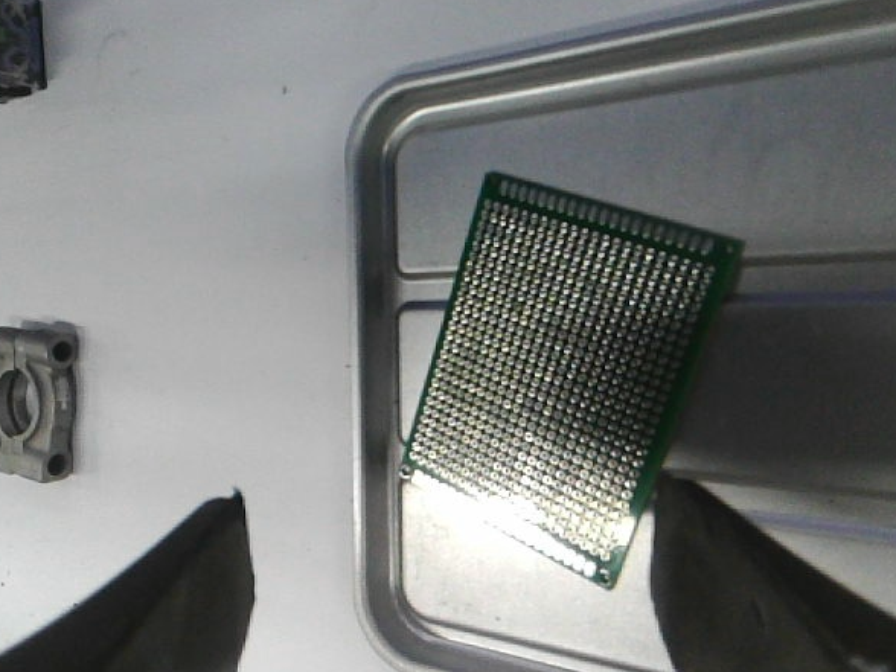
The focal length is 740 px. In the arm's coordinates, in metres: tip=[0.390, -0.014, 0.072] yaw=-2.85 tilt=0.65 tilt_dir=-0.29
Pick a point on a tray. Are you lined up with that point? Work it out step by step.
Tray: at (770, 125)
Where the gripper would land if lowered straight down: (594, 473)
Offset right in the image ≈ 0.038 m
Offset up in the image ≈ 0.072 m
Image right, in the arm's axes = (cos(yaw), sin(yaw)) = (cos(-2.85), sin(-2.85)) = (-0.958, -0.287)
Image up, in the arm's axes = (-sin(yaw), cos(yaw)) = (0.287, -0.958)
Move = offset right × image right + offset up × image up = 0.038 × (-0.958, -0.287) + 0.072 × (0.287, -0.958) = (-0.016, -0.080) m
New position = tip + move = (0.390, -0.014) + (-0.016, -0.080) = (0.374, -0.094) m
Distance to move = √((-0.016)² + (-0.080)²) = 0.082 m
Lined up (within 0.02 m)? 0.082 ≥ 0.02, so no
